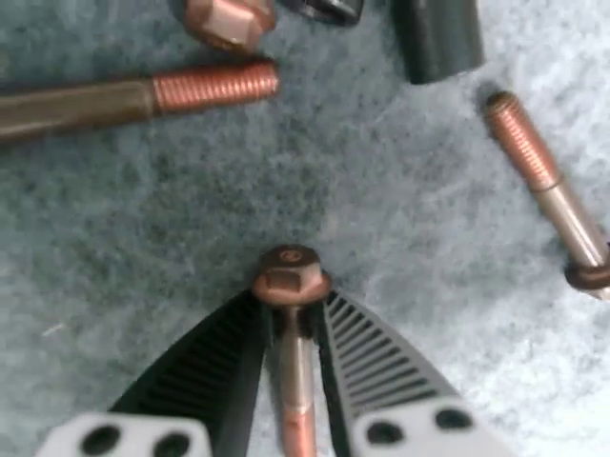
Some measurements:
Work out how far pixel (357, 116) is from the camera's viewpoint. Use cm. About 11.2 cm.
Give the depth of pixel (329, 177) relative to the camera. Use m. 0.115 m.
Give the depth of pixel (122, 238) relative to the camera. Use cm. I'd estimate 10.7 cm.
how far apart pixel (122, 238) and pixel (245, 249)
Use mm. roughly 31 mm
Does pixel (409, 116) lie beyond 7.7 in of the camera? No.
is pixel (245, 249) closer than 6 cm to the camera No.
